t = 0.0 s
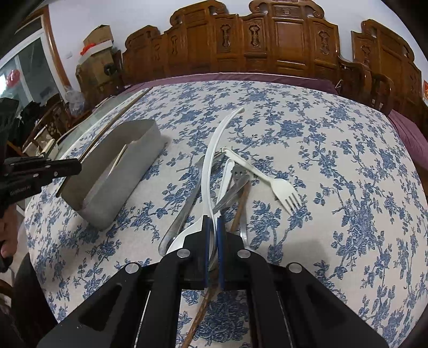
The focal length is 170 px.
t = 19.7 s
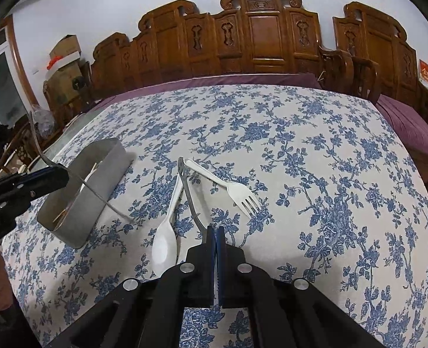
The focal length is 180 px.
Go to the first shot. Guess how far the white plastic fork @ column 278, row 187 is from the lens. 17.8 cm
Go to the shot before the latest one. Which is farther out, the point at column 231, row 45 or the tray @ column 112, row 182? The point at column 231, row 45
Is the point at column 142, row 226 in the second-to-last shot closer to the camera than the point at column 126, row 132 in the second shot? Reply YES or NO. YES
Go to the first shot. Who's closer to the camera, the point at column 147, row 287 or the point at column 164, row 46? The point at column 147, row 287
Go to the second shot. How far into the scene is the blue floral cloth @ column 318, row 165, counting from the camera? 23.5 cm
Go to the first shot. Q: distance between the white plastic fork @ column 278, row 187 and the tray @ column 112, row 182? 21.7 cm
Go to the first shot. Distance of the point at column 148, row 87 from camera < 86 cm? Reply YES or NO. NO
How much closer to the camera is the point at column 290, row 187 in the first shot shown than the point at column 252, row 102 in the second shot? 23.9 cm
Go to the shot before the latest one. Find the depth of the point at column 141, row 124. 30.0 cm
